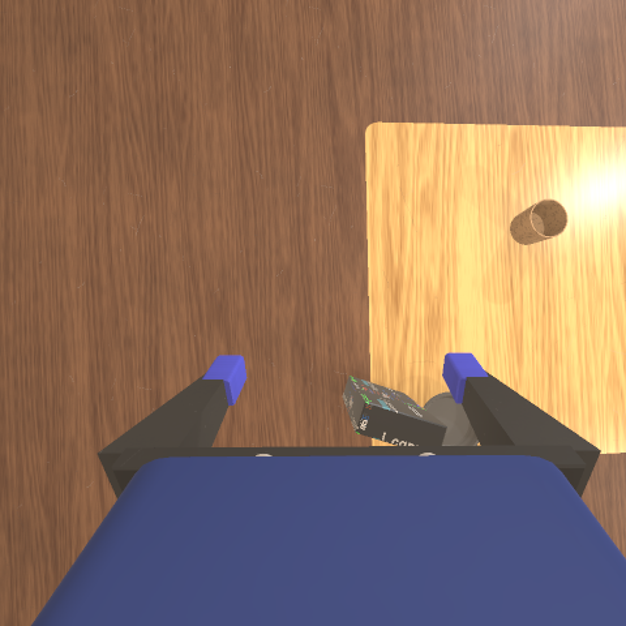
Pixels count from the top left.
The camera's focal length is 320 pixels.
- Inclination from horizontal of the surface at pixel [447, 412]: 0°
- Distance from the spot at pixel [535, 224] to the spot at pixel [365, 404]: 240 millimetres
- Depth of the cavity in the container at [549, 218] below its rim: 25 millimetres
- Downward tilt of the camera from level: 88°
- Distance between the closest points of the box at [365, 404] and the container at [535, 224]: 175 millimetres
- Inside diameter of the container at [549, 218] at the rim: 31 millimetres
